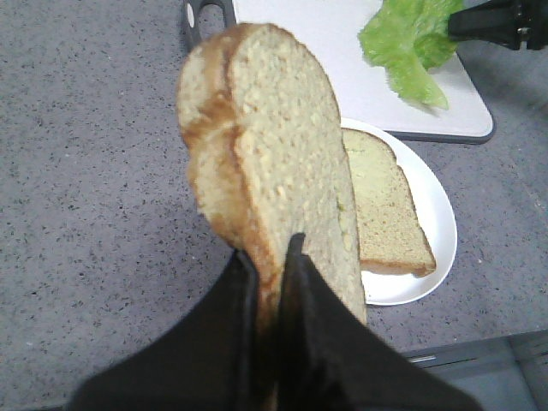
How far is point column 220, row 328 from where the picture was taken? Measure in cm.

About 7.7 cm.

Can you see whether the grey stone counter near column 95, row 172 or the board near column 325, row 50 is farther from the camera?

The board lies farther out.

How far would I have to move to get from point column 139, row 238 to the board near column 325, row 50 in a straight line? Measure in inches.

Roughly 12.1 in in a straight line.

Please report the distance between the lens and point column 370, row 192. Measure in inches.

It's roughly 13.8 in from the lens.

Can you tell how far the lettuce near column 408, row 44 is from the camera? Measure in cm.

Estimated at 50.3 cm.

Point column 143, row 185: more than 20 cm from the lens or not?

yes

